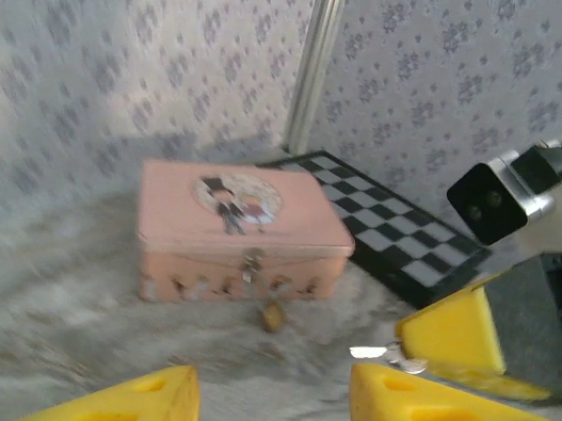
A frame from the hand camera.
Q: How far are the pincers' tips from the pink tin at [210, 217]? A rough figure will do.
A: 39 cm
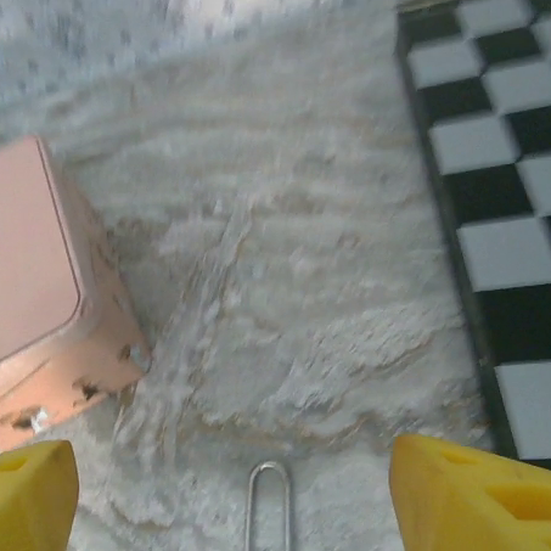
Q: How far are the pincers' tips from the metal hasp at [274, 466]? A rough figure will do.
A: 18 cm
